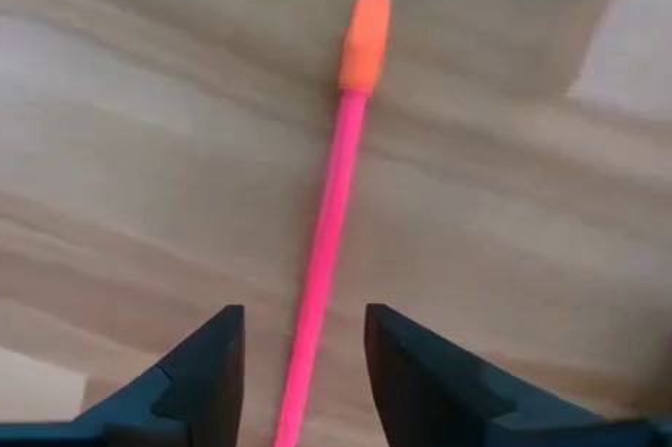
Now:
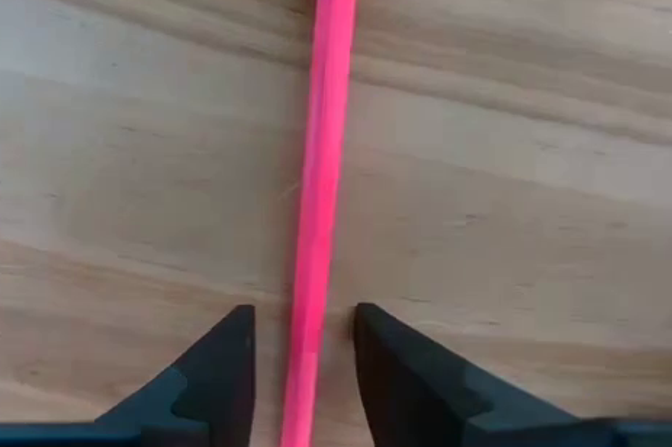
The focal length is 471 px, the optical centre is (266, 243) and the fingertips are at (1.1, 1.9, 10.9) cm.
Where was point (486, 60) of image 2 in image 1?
[458, 145]
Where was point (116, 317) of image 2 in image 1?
[176, 292]
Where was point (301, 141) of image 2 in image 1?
[320, 188]
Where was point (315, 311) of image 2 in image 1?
[320, 306]
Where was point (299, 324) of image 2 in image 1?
[304, 318]
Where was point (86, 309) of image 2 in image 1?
[156, 285]
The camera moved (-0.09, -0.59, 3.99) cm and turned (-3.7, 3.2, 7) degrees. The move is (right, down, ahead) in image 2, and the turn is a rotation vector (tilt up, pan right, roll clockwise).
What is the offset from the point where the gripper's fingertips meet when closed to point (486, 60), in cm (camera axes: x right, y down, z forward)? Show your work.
In image 1: (458, 145)
Lens distortion: small
Without the rotation = (458, 145) rotated by (3.7, -3.2, -7) degrees = (416, 94)
Disparity in x = 416 − 486 = -70 px
Pixels from centre = 416 − 266 = 150 px
Depth = (focal length × move right − pixels from centre × move ahead) ÷ disparity = (471 × (-0.09) − 150 × 3.99) ÷ (-70) = (-42.39 − 598.5) ÷ (-70) = -640.89 ÷ (-70) = 9.2 cm
Right of the camera = (x − centre x) × depth ÷ focal length = (486 − 266) × 9.2 ÷ 471 = 4.3 cm
Down from the camera = (y − centre y) × depth ÷ focal length = (60 − 243) × 9.2 ÷ 471 = -3.6 cm
Offset = (right, down, depth) − fingertips = (4.3, -3.6, 9.2) − (1.1, 1.9, 10.9) = (3.2, -5.5, -1.7) cm
Would the fingertips close on that exact spot? no
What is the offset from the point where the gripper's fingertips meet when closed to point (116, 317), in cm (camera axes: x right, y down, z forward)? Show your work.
In image 1: (176, 292)
Lens distortion: small
Without the rotation = (176, 292) rotated by (3.7, -3.2, -7) degrees = (154, 274)
Disparity in y = 274 − 317 = -43 px
Pixels from centre = 274 − 243 = 31 px
Depth = (focal length × move down − pixels from centre × move ahead) ÷ disparity = (471 × (-0.59) − 31 × 3.99) ÷ (-43) = (-277.89 − 123.69) ÷ (-43) = -401.58 ÷ (-43) = 9.3 cm
Right of the camera = (x − centre x) × depth ÷ focal length = (116 − 266) × 9.3 ÷ 471 = -3.0 cm
Down from the camera = (y − centre y) × depth ÷ focal length = (317 − 243) × 9.3 ÷ 471 = 1.5 cm
Offset = (right, down, depth) − fingertips = (-3.0, 1.5, 9.3) − (1.1, 1.9, 10.9) = (-4.1, -0.4, -1.6) cm
Would the fingertips close on that exact spot? maybe
